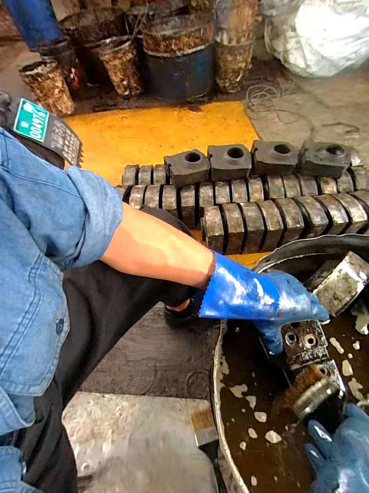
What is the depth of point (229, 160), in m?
0.981
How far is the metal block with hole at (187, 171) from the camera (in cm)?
102.5
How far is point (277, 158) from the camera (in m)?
0.967
